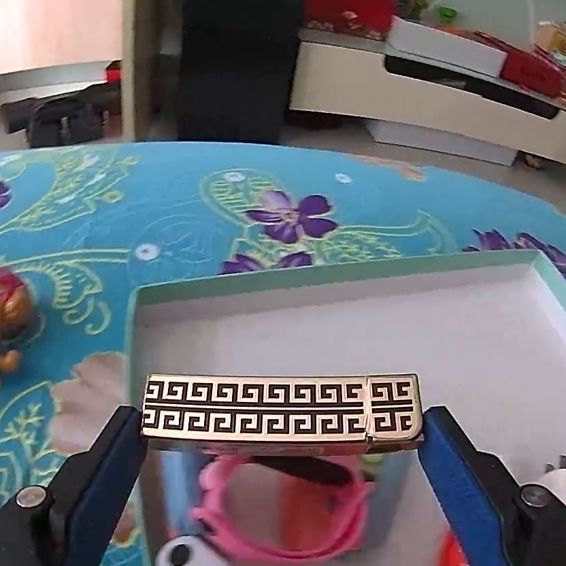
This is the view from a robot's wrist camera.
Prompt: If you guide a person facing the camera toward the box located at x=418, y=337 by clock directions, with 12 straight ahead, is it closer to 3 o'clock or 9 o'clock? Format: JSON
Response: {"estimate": "9 o'clock"}

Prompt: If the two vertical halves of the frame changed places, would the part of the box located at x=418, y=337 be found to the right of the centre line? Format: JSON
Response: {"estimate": "no"}

